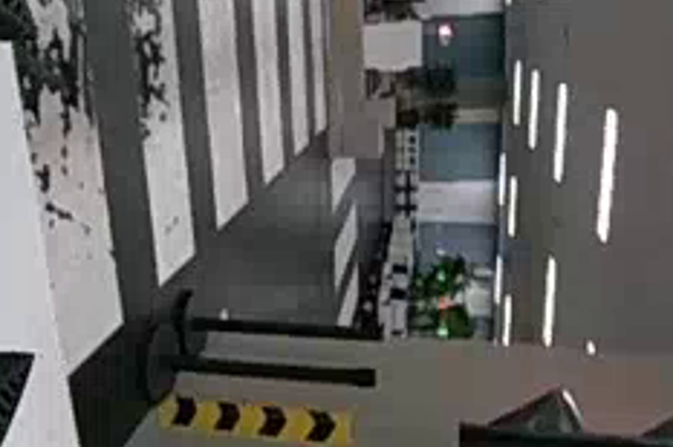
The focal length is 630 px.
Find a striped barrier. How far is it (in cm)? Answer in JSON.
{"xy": [316, 428], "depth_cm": 240.9}
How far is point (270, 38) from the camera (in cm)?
427.5
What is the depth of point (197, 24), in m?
2.994
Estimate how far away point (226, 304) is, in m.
3.466
